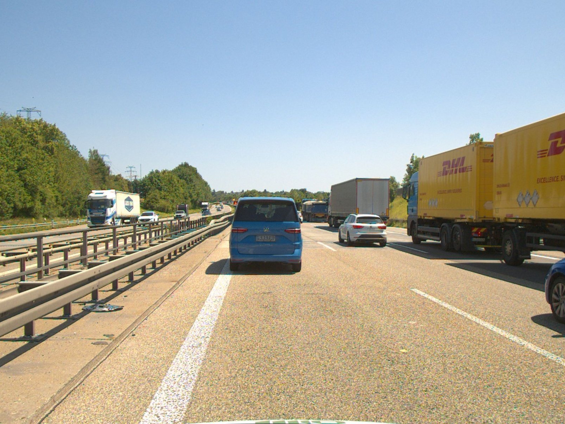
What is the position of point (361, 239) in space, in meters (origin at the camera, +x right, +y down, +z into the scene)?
(3.46, 1.16, 25.23)

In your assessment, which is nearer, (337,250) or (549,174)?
(549,174)

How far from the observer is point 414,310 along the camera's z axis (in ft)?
29.5

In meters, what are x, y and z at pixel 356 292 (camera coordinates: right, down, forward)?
(1.43, 1.48, 11.01)

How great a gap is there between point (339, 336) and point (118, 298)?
4076mm

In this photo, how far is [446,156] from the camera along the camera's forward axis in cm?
2385

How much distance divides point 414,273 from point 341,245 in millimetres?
10671

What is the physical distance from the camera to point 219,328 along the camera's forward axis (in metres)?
7.52

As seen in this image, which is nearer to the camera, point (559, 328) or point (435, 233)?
point (559, 328)

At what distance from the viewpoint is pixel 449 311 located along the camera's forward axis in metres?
8.96

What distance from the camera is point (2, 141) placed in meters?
68.7

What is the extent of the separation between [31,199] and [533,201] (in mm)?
70261

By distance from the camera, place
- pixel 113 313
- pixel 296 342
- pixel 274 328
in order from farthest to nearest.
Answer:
pixel 113 313
pixel 274 328
pixel 296 342

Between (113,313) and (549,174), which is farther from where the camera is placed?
(549,174)

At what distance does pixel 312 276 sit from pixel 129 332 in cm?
719

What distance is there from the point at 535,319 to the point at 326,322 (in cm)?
314

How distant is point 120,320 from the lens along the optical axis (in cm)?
763

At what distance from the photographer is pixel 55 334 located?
6.64 metres

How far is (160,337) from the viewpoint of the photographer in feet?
22.6

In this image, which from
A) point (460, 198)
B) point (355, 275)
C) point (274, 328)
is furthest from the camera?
point (460, 198)

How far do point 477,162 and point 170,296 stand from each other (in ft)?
45.6

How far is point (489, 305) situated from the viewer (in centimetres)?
982

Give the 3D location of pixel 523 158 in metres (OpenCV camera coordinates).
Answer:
(7.09, -1.51, 16.93)
